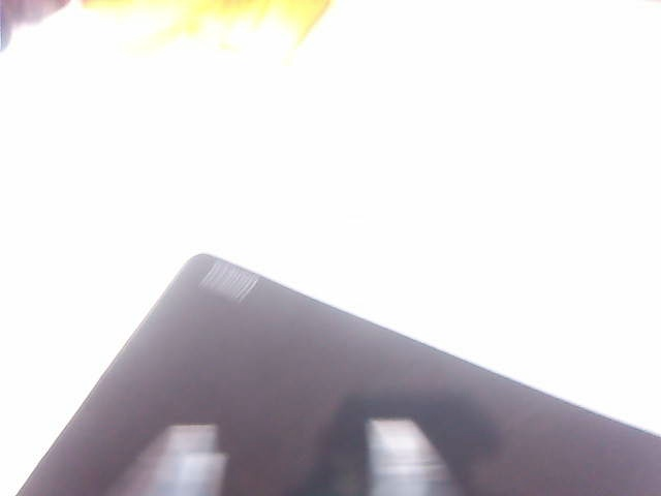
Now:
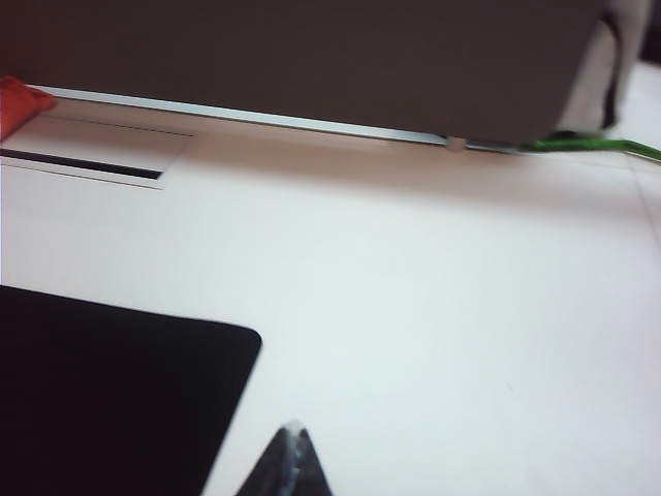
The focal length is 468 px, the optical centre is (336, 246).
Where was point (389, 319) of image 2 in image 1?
out of view
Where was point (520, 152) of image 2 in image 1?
out of view
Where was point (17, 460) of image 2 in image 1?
out of view
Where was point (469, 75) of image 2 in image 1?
out of view
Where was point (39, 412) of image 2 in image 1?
out of view
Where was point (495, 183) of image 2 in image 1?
out of view
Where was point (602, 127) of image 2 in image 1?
out of view
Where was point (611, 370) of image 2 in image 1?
out of view
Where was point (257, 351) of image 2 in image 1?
out of view
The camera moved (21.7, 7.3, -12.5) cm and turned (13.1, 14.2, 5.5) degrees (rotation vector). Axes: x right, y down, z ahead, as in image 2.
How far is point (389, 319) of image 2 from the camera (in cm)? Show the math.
In image 1: out of view, so can't triangulate
Depth by eye ≈ 39.3 cm
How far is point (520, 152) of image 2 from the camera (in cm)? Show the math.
In image 1: out of view, so can't triangulate
Depth by eye ≈ 57.2 cm
